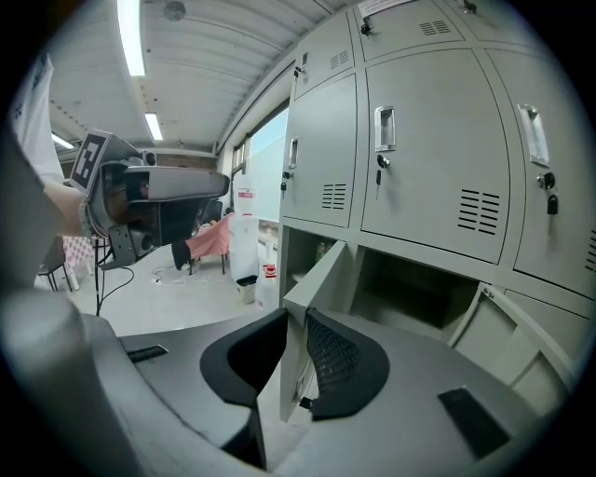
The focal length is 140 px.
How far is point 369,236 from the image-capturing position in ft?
0.882

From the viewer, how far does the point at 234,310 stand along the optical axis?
1215mm

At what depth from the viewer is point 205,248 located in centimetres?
174.7

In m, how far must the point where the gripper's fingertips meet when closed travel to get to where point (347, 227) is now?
0.245

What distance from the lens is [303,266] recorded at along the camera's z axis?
586 millimetres

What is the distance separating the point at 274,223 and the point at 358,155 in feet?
6.142

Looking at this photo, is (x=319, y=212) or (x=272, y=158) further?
(x=272, y=158)

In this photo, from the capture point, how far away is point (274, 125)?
1885mm

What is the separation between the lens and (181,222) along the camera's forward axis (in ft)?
0.450

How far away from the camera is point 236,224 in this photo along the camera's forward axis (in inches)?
57.26

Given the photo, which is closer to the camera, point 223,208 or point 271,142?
point 271,142

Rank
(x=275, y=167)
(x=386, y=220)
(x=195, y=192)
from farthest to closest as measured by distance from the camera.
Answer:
(x=275, y=167), (x=386, y=220), (x=195, y=192)

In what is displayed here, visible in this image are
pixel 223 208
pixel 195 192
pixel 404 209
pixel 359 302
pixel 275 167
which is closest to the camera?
pixel 195 192

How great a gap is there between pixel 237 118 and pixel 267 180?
1521 mm

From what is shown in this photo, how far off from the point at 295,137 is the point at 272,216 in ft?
5.604

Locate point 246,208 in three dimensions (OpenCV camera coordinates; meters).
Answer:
(-0.589, -0.341, 1.515)

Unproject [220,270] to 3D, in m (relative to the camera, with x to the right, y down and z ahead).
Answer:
(-1.173, 0.485, 1.924)

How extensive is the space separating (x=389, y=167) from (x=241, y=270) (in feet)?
5.429

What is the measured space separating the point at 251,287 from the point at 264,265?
31.0 cm

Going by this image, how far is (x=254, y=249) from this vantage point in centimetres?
162.0

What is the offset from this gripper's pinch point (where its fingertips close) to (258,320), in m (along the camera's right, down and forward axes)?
(-0.019, 0.001, -0.025)

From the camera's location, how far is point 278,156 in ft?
5.959

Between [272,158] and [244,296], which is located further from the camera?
[272,158]

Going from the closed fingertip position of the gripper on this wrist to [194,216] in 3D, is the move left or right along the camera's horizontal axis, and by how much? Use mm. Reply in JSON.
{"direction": "left", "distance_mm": 116}

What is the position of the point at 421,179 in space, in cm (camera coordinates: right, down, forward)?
(20.8, -10.0, 18.2)

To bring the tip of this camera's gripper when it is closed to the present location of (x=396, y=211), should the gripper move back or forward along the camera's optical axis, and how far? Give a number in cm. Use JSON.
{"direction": "forward", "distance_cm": 11.7}

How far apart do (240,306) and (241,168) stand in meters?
2.853
